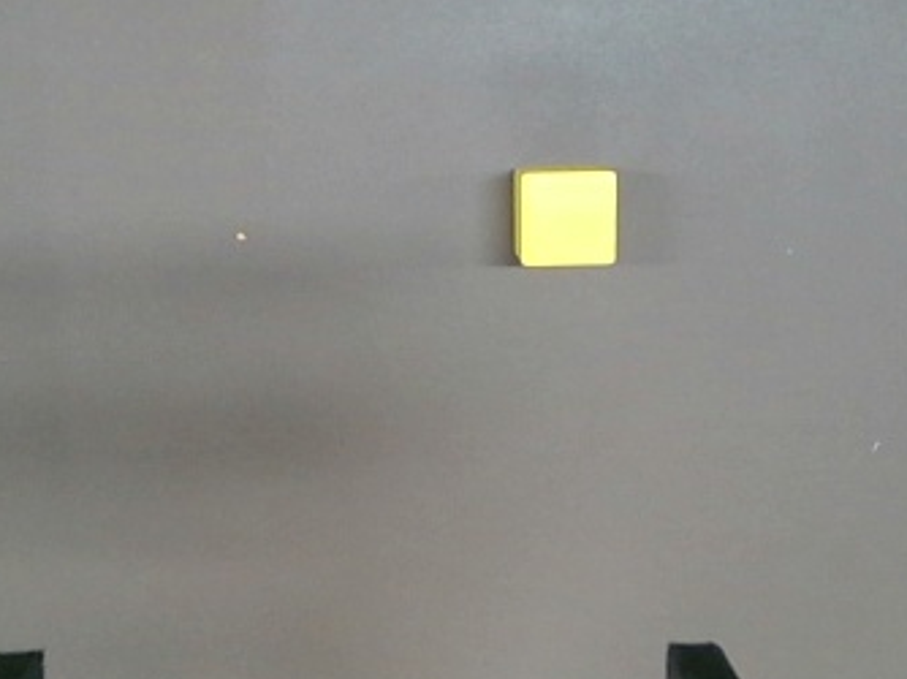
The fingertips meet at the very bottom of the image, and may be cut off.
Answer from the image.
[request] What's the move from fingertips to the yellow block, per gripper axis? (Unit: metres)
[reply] 0.086 to the right / 0.056 up / 0.394 forward
